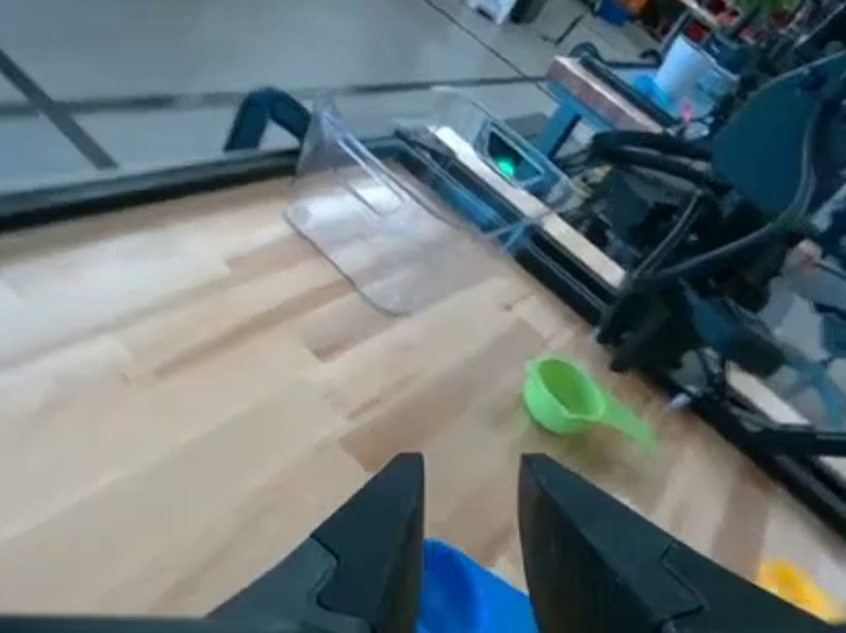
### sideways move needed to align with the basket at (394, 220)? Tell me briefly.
31 mm to the left.

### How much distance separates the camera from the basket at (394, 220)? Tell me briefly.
The camera is 518 mm from the basket at (394, 220).

